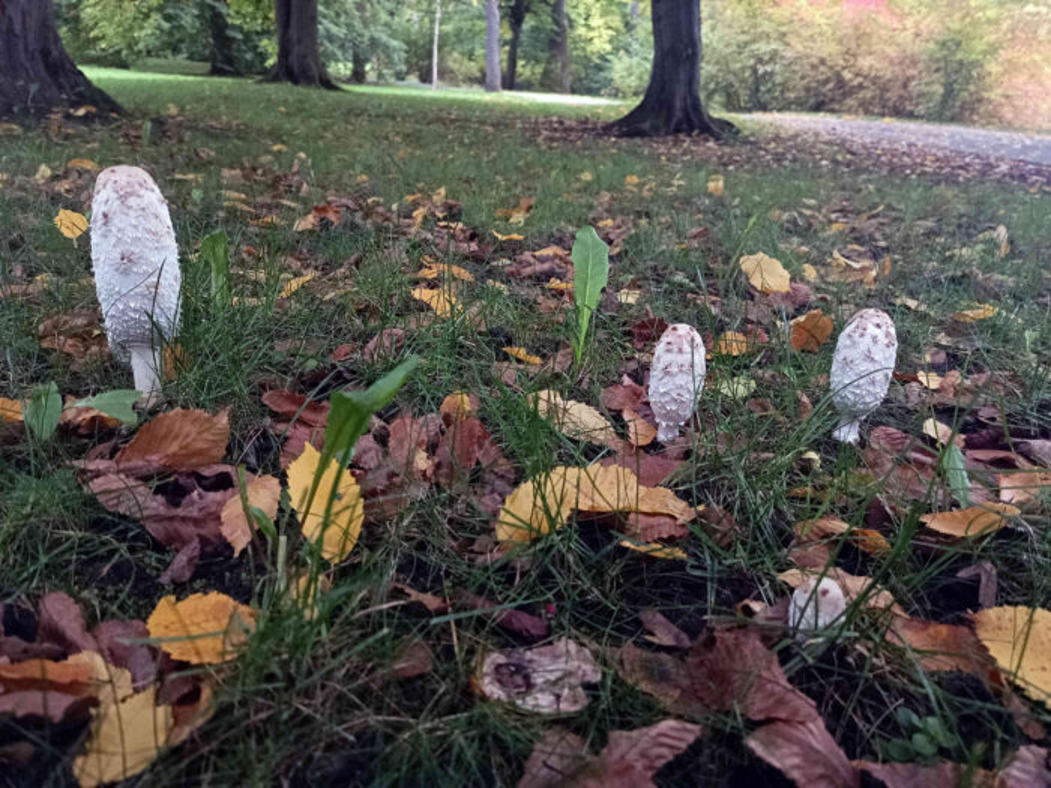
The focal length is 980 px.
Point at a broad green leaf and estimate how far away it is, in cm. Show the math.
Pixel: (587, 279)
Edges: (578, 360), (592, 227)
Size in pixels = sqrt((592 - 578)**2 + (360 - 227)**2) = 134 px
True size ~ 9.2 cm
Distance = focal length * true size / size in pixels = 980 * 9.2 / 134 = 67.3 cm
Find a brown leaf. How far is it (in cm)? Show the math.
Pixel: (179, 440)
Edges: (117, 454), (228, 431)
Size in pixels = sqrt((228 - 117)**2 + (454 - 431)**2) = 113 px
True size ~ 6.2 cm
Distance = focal length * true size / size in pixels = 980 * 6.2 / 113 = 53.8 cm
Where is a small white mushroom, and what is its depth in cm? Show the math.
Pixel: (134, 269)
Edges: (125, 167), (149, 395)
Size in pixels = sqrt((149 - 125)**2 + (395 - 167)**2) = 229 px
True size ~ 13.0 cm
Distance = focal length * true size / size in pixels = 980 * 13.0 / 229 = 55.6 cm
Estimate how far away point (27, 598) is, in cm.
44.8
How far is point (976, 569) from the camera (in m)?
0.496
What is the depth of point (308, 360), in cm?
66.3
